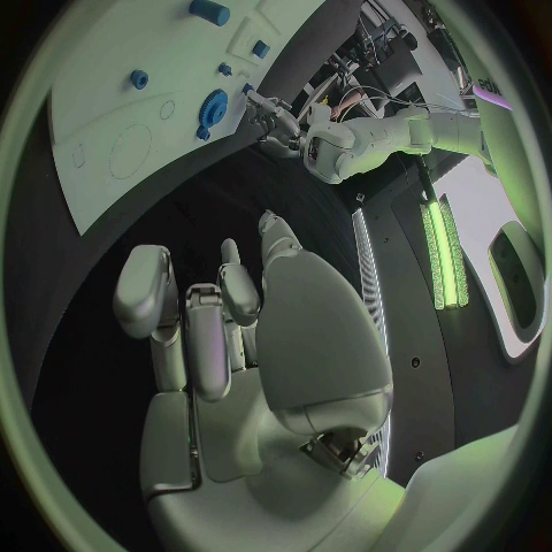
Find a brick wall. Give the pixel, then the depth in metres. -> I can't see the brick wall here.
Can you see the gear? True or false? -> True.
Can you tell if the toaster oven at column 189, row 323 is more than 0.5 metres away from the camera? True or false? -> There isn't a toaster oven in this view.
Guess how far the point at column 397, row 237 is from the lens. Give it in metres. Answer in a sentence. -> The camera depth at the point at column 397, row 237 is 1.55 metres.
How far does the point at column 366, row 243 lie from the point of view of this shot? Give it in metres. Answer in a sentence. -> The z-distance from the camera to the point at column 366, row 243 is 1.95 metres.
